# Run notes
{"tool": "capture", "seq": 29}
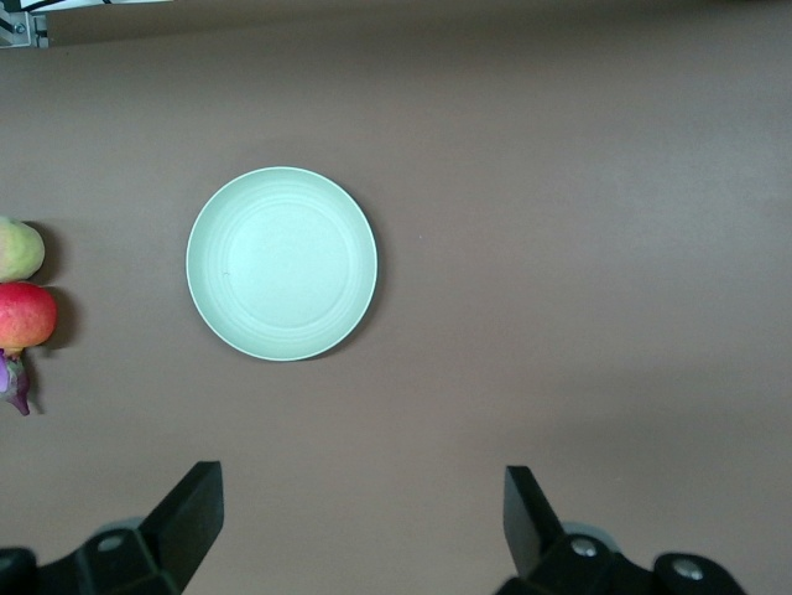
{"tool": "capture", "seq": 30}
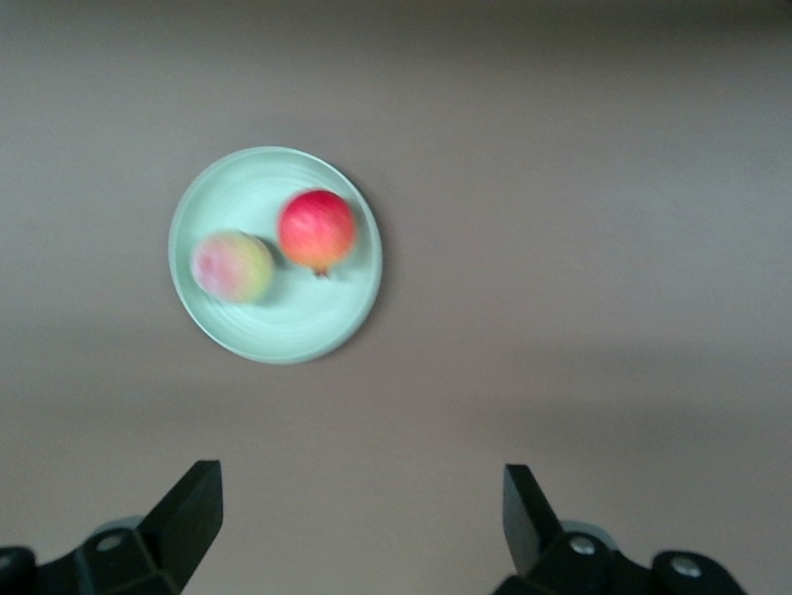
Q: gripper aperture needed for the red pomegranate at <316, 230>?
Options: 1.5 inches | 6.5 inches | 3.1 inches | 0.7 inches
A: 3.1 inches
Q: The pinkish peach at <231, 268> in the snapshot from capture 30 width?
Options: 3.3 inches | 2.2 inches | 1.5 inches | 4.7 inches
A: 3.3 inches
